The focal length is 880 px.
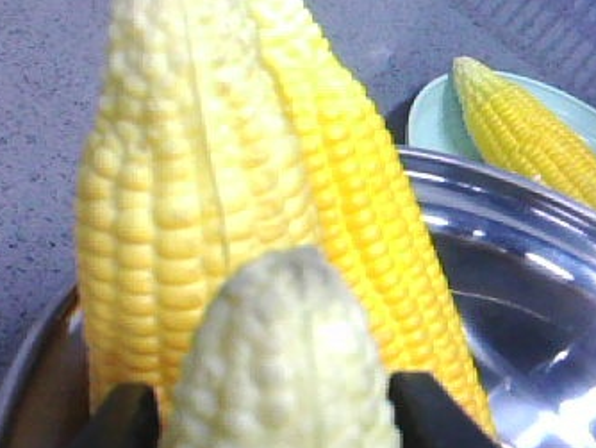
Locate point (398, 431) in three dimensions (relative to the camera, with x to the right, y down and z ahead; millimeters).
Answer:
(11, 23, 100)

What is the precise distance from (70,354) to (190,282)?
4.8 cm

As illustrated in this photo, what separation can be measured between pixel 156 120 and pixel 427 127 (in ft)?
1.29

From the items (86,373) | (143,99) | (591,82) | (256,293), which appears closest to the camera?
(256,293)

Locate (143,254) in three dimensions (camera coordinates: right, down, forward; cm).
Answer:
(-2.4, 0.5, 13.6)

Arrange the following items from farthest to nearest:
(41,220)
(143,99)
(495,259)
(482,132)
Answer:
1. (482,132)
2. (41,220)
3. (495,259)
4. (143,99)

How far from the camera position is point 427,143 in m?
0.50

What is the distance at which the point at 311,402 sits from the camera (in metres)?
0.09

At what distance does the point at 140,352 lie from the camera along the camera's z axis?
0.14 metres

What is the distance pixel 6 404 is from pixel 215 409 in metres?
0.09

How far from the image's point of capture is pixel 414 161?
25.9 cm

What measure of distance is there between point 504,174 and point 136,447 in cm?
19.6

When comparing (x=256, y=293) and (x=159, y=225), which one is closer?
(x=256, y=293)

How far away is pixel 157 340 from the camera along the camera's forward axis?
0.14 m

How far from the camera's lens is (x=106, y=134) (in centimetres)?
13.5

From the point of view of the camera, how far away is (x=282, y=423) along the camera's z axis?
0.09 meters

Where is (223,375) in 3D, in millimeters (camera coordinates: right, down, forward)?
(-7, 15, 86)

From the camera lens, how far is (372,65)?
0.56 meters

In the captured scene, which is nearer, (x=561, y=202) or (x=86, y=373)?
(x=86, y=373)

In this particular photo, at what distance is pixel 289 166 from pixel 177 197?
2.0cm

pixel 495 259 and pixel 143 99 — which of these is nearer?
pixel 143 99

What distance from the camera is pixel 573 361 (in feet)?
0.89
